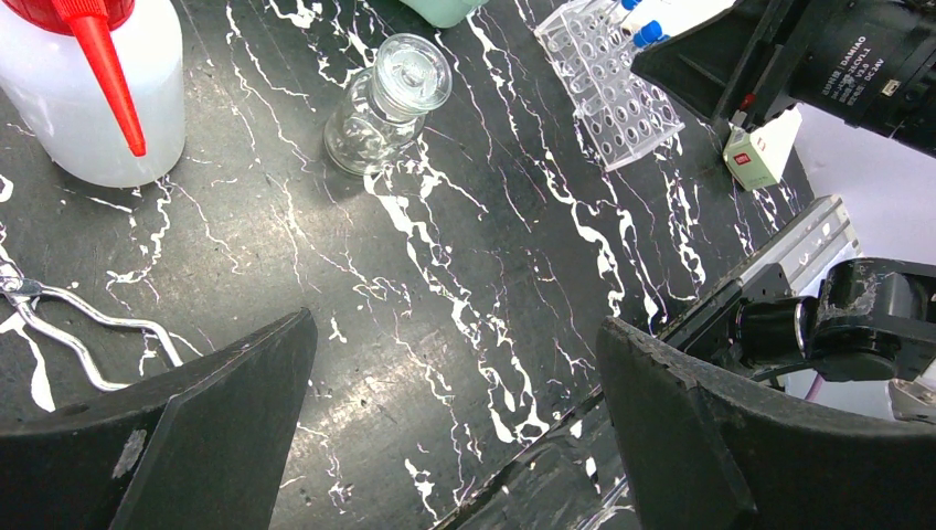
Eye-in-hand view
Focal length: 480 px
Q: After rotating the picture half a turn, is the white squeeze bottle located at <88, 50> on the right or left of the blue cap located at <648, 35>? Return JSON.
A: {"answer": "right"}
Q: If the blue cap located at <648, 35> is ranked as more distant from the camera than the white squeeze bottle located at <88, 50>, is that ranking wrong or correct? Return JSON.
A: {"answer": "correct"}
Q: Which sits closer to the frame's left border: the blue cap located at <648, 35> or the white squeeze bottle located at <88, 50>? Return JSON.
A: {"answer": "the white squeeze bottle"}
